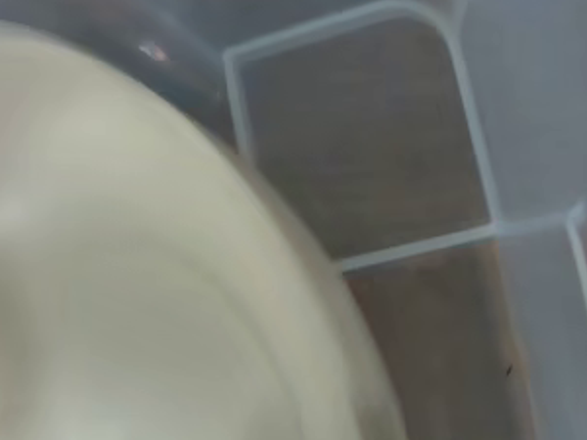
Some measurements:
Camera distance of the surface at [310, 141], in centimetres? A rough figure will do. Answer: 20 centimetres
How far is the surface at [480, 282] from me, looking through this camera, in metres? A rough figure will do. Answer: 0.18 metres
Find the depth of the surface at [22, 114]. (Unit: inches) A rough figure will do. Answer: 5 inches
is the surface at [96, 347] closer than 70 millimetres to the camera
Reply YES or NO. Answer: NO
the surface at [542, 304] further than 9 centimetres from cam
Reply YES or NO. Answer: YES
